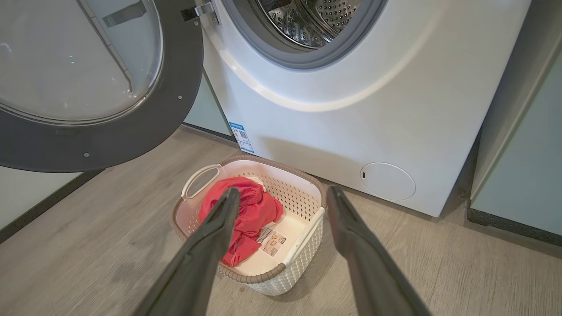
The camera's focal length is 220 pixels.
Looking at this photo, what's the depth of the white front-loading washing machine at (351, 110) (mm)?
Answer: About 387 millimetres.
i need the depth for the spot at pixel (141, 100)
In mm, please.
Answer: It's roughly 417 millimetres from the lens.
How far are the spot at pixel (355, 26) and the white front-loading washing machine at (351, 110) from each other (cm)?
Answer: The distance is about 13.3 centimetres.
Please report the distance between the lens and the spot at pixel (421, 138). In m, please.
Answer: Looks like 0.344 metres.
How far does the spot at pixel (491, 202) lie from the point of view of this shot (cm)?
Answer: That's 34.6 centimetres.
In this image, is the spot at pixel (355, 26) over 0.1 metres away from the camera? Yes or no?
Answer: yes
